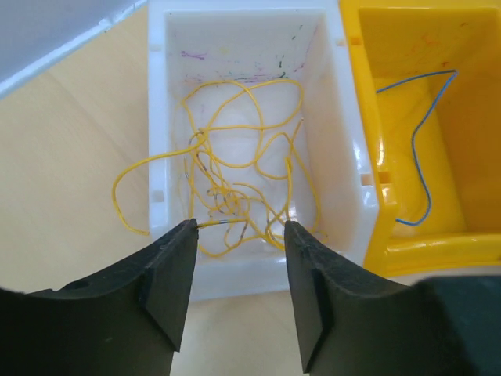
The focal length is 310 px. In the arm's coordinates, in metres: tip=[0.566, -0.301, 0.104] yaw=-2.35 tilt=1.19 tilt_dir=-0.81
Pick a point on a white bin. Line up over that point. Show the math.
White bin: at (204, 41)
Where the gripper would land: (237, 247)
Error right in the image ≈ -0.025 m
Error up in the image ≈ 0.133 m
Image right, in the arm's axes = (cos(yaw), sin(yaw)) = (cos(-2.35), sin(-2.35)) = (-0.703, -0.711)
Image up, in the arm's axes = (-sin(yaw), cos(yaw)) = (0.711, -0.703)
Move = error right × image right + error up × image up = -0.025 × (-0.703, -0.711) + 0.133 × (0.711, -0.703) = (0.112, -0.076) m
Target = tip + move = (0.566, -0.301) + (0.112, -0.076) = (0.678, -0.377) m
Distance to move = √(0.112² + (-0.076)²) = 0.135 m
Lined up already (within 0.02 m)? 0.135 ≥ 0.02, so no
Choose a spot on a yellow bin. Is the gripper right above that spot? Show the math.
Yellow bin: at (401, 39)
Where the gripper would land: (237, 247)
Error right in the image ≈ 0.118 m
Error up in the image ≈ 0.144 m
Image right, in the arm's axes = (cos(yaw), sin(yaw)) = (cos(-2.35), sin(-2.35)) = (-0.703, -0.711)
Image up, in the arm's axes = (-sin(yaw), cos(yaw)) = (0.711, -0.703)
Move = error right × image right + error up × image up = 0.118 × (-0.703, -0.711) + 0.144 × (0.711, -0.703) = (0.019, -0.185) m
Target = tip + move = (0.566, -0.301) + (0.019, -0.185) = (0.585, -0.486) m
Distance to move = √(0.019² + (-0.185)²) = 0.186 m
Lined up (within 0.02 m)? 0.186 ≥ 0.02, so no
